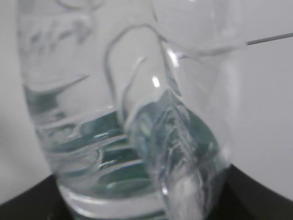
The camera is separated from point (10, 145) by 0.199 metres.
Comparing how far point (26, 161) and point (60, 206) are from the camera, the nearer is point (60, 206).
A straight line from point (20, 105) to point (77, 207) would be 0.174 metres long.
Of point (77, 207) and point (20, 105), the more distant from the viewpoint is point (20, 105).
